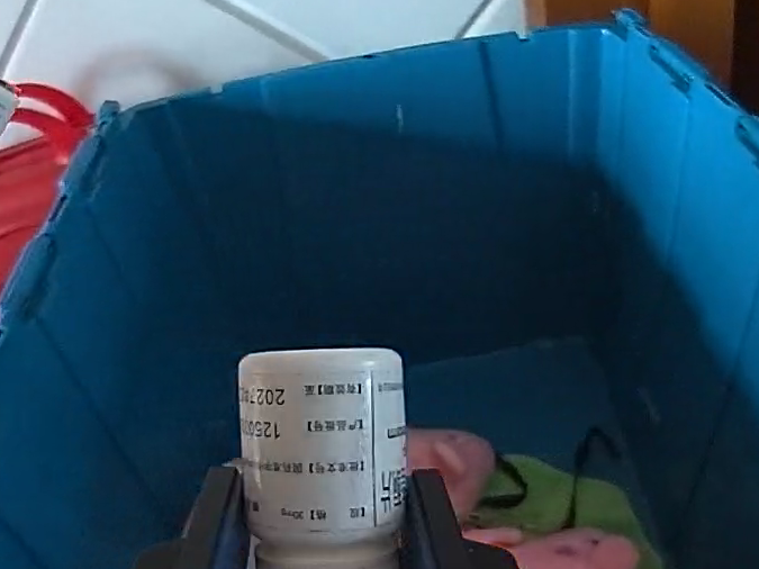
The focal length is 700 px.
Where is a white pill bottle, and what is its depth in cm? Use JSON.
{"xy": [323, 415], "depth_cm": 11.0}
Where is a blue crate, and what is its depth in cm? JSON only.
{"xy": [578, 243], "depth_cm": 54.4}
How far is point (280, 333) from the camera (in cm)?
59.7
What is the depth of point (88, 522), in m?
0.332
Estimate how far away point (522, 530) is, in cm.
42.4
